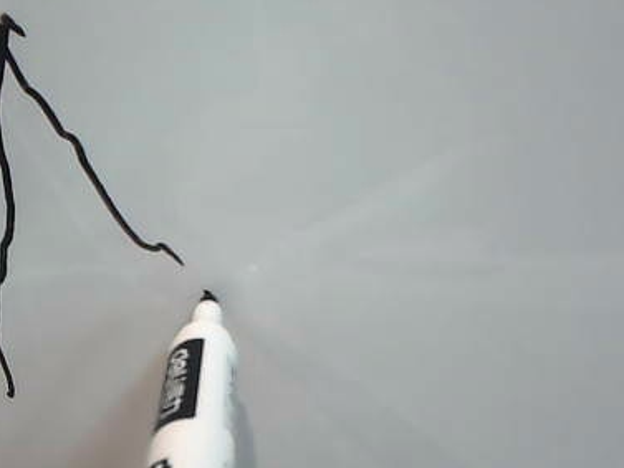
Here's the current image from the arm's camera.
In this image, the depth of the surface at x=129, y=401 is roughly 20.8cm.
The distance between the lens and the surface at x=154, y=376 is 20.1cm.
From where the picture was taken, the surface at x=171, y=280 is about 18.6cm away.
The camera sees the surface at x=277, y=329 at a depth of 18.1cm.
